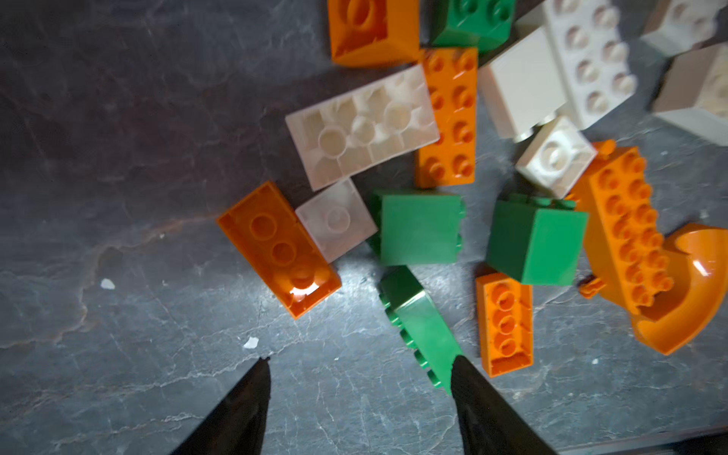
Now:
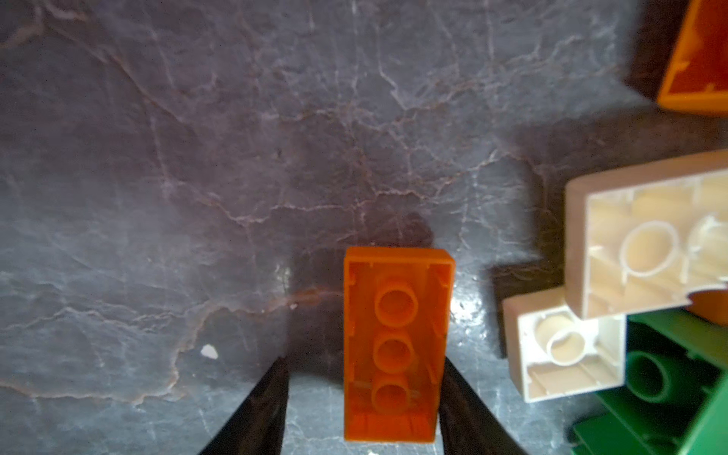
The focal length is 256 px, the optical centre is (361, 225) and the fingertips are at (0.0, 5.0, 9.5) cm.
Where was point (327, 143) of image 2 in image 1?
[155, 117]
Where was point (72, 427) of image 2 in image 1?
[6, 375]
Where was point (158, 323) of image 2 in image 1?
[61, 270]
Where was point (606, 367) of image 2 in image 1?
[364, 222]
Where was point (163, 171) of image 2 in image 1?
[42, 155]
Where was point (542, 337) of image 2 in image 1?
[320, 218]
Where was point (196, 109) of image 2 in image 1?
[57, 109]
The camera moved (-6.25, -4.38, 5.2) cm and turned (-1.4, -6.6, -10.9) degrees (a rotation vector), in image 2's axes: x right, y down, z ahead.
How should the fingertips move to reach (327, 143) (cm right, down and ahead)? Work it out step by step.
In image 1: (155, 117)
Lens distortion: small
Corrected for the turn = (155, 117) rotated by (1.4, 6.6, 10.9) degrees = (220, 86)
Parallax in x = 220 - 327 = -107 px
Pixels from centre = 220 - 361 = -141 px
Depth = (focal length * move right - pixels from centre * move ahead) / parallax = (256 * (-6.25) - (-141) * 5.2) / (-107) = (-1600 - (-733.2)) / (-107) = -866.8 / (-107) = 8.1 cm
Right of the camera ≈ -1.1 cm
Down from the camera ≈ -2.4 cm
From the fingertips = (right, down, depth) - fingertips = (-1.1, -2.4, 8.1) - (0.0, 5.0, 9.5) = (-1.1, -7.4, -1.4) cm
Is that point where the fingertips would close? no
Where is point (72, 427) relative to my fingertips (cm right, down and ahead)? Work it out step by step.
In image 1: (6, 375)
Lens distortion: small
Corrected for the turn = (6, 375) rotated by (1.4, 6.6, 10.9) degrees = (66, 290)
Parallax in y = 290 - 427 = -137 px
Pixels from centre = 290 - 225 = 65 px
Depth = (focal length * move down - pixels from centre * move ahead) / parallax = (256 * (-4.38) - 65 * 5.2) / (-137) = (-1121.28 - 338) / (-137) = -1459.28 / (-137) = 10.7 cm
Right of the camera ≈ -12.1 cm
Down from the camera ≈ 8.0 cm
From the fingertips = (right, down, depth) - fingertips = (-12.1, 8.0, 10.7) - (0.0, 5.0, 9.5) = (-12.1, 3.0, 1.2) cm
Is that point where the fingertips would close? no
